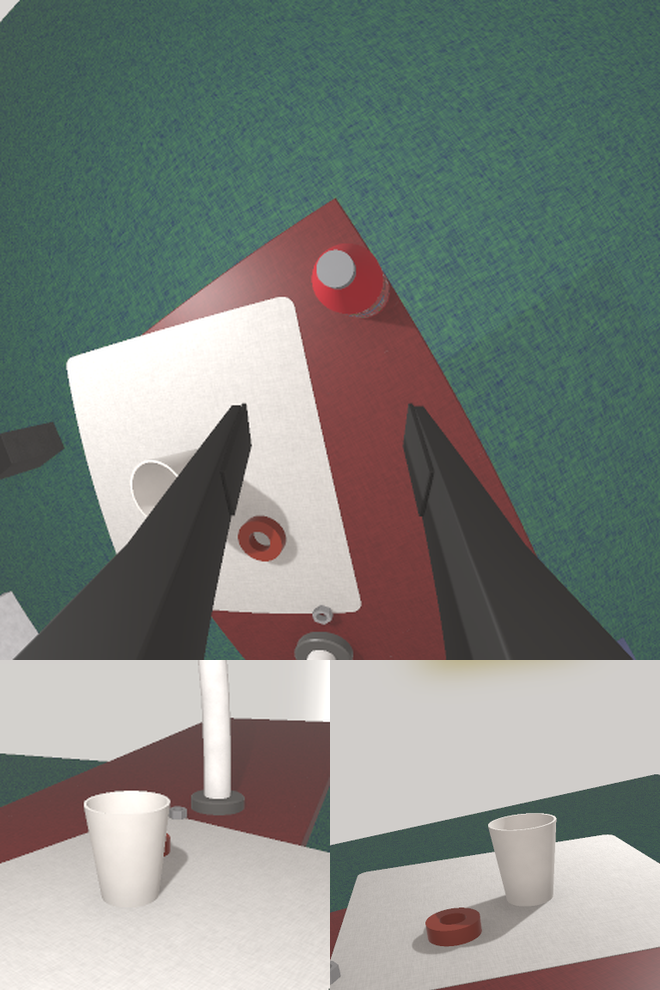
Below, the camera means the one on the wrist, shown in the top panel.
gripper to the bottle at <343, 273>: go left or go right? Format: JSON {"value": "right"}
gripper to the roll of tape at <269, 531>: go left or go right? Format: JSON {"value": "left"}
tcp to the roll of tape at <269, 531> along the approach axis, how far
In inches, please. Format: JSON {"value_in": 9.8}
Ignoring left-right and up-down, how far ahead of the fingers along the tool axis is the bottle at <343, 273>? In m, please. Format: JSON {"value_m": 0.207}
